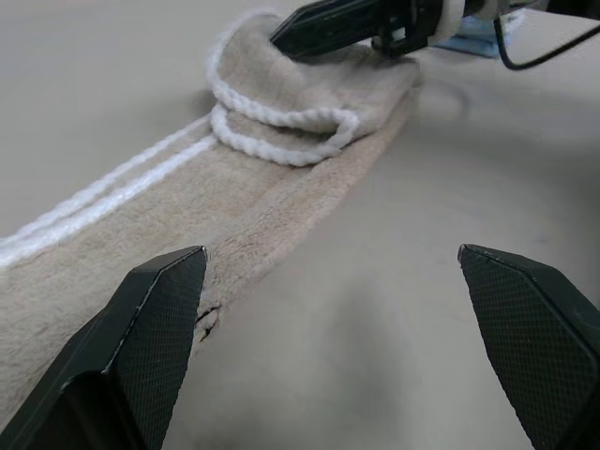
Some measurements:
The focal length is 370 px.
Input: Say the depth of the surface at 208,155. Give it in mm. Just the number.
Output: 217
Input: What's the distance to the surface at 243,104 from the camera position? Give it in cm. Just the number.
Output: 23.0
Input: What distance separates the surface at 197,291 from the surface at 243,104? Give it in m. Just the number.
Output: 0.163
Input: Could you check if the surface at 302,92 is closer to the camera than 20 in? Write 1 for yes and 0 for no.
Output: 1
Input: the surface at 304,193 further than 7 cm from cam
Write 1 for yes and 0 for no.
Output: 1
